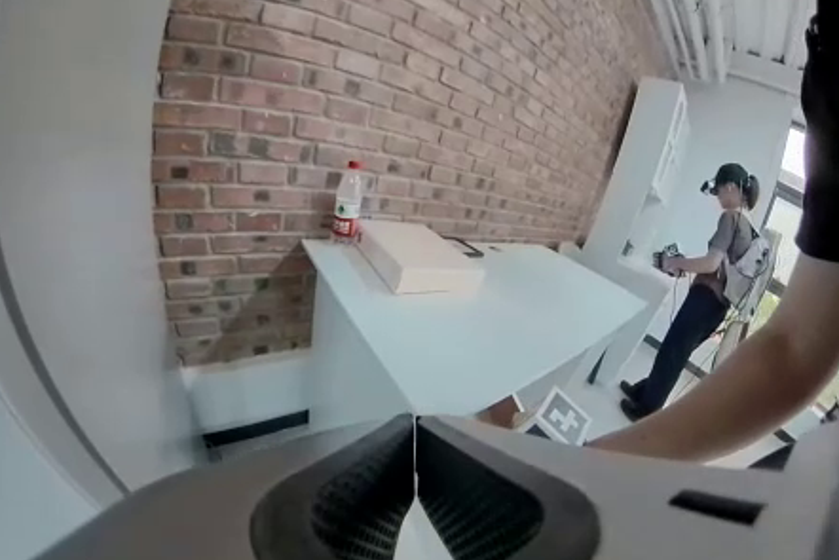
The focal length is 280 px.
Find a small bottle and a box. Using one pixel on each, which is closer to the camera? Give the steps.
Small bottle: pixel (348, 209), depth ≈ 71.4 cm
Box: pixel (414, 261), depth ≈ 62.6 cm
Comparison: 62.6 < 71.4
Answer: box
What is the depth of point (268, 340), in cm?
83.7
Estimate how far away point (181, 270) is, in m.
0.60
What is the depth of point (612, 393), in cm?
160.8
